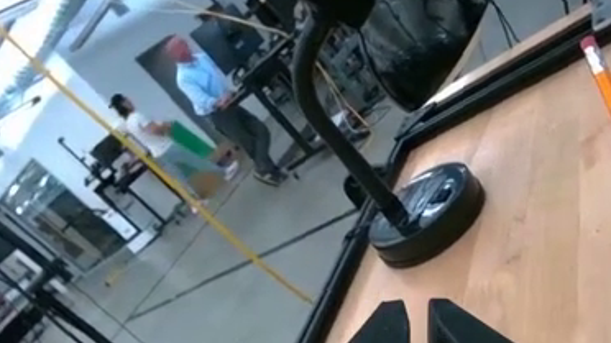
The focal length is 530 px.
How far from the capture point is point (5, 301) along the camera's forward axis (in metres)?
2.475

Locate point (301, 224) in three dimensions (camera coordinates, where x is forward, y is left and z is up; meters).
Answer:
(3.686, 0.023, -0.366)

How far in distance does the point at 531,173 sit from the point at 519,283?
0.144m

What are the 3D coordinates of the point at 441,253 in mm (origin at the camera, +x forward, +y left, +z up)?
(472, -124, -75)

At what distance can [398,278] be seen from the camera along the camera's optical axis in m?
0.493

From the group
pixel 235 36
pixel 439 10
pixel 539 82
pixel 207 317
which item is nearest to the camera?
pixel 439 10

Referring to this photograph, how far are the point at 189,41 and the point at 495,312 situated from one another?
4626mm

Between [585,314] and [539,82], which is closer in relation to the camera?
[585,314]

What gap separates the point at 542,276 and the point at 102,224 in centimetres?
452.9

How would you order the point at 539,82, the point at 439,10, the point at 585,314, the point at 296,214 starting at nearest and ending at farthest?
the point at 585,314 < the point at 439,10 < the point at 539,82 < the point at 296,214

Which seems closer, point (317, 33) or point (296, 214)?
point (317, 33)

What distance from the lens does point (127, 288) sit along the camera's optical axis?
4.401 meters

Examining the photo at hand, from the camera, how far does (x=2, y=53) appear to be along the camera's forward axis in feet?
14.269

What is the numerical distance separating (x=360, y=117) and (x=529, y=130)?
3.385m

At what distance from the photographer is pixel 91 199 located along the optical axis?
447.8 cm

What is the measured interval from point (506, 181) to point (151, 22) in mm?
4642

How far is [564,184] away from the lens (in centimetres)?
42.0

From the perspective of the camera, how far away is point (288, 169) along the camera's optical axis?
4.885 m

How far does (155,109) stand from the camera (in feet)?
15.240

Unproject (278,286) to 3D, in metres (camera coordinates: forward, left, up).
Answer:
(3.131, 0.157, -0.681)

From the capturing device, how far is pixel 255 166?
4.794m

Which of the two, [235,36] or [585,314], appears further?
[235,36]

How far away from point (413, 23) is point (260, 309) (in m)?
2.808
